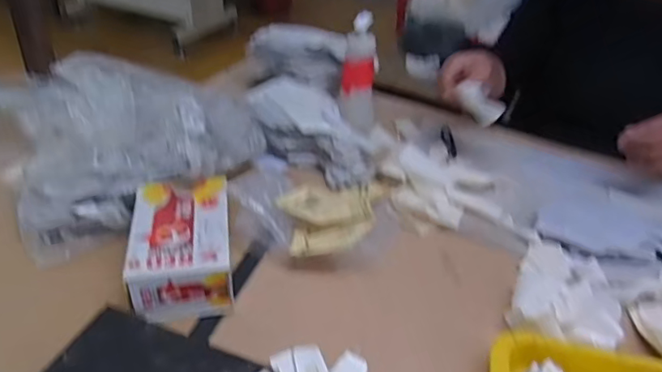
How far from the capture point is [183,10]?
2.600 m

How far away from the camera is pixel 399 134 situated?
0.939 m

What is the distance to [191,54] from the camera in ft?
9.196

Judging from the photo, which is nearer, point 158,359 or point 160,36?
point 158,359

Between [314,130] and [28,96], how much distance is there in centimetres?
36.7

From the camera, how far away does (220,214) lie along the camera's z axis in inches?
25.07

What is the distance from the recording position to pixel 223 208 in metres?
0.646

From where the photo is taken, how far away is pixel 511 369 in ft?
1.744

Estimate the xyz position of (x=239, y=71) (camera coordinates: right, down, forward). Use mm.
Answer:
(-178, -222, 1086)

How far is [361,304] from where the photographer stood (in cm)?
63.1

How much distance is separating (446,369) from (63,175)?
0.481 metres

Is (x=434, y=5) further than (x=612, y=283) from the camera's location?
Yes

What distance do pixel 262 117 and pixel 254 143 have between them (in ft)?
0.136

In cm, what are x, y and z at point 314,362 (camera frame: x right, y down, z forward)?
(-1.4, 15.4, 48.8)

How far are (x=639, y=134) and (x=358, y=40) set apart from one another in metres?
0.421

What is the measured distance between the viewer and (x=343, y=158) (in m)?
0.797

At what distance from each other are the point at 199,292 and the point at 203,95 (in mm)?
291

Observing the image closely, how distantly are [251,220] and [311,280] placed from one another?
10.1cm

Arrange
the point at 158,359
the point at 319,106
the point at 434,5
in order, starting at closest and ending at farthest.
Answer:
the point at 158,359, the point at 319,106, the point at 434,5

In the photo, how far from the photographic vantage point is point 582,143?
0.927m

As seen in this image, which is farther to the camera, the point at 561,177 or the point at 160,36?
the point at 160,36

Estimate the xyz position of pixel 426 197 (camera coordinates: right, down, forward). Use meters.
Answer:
(0.133, 0.016, 0.779)

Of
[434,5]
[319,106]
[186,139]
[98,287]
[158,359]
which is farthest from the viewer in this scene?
[434,5]
